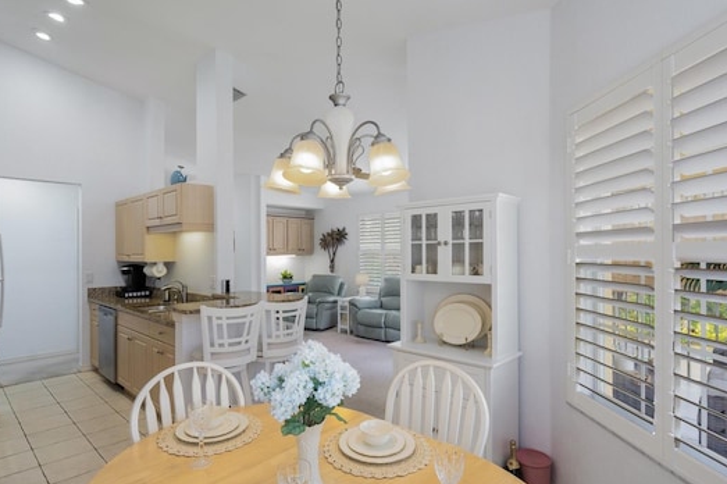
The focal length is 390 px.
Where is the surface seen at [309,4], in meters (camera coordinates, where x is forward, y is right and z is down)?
(2.62, -0.37, -1.59)

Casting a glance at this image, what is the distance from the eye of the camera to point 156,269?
168 inches

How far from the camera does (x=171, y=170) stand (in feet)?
24.7

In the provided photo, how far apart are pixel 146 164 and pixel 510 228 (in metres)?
4.57

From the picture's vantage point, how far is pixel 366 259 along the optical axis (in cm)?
818

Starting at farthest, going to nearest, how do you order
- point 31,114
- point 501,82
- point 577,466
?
point 31,114
point 501,82
point 577,466

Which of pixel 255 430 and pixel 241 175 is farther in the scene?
pixel 241 175

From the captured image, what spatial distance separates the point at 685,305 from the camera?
1.54 metres

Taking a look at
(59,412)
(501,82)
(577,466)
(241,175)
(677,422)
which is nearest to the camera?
(677,422)

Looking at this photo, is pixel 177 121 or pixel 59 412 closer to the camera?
pixel 59 412

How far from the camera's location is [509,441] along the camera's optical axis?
2.45 m

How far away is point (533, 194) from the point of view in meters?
2.54

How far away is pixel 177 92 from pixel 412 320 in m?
3.80

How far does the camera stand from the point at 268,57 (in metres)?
3.42

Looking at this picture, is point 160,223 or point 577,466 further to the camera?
point 160,223

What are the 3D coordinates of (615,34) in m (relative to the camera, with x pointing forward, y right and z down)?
(1.95, 1.22, -1.01)

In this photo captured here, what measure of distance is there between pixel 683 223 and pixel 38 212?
21.3 ft

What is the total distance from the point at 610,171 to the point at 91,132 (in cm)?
531

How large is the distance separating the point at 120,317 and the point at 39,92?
2.71 meters

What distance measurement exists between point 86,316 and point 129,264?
77 centimetres

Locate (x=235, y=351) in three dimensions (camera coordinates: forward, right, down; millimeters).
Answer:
(2900, -978, 833)

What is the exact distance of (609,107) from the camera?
1.93 meters

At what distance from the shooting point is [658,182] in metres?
1.64
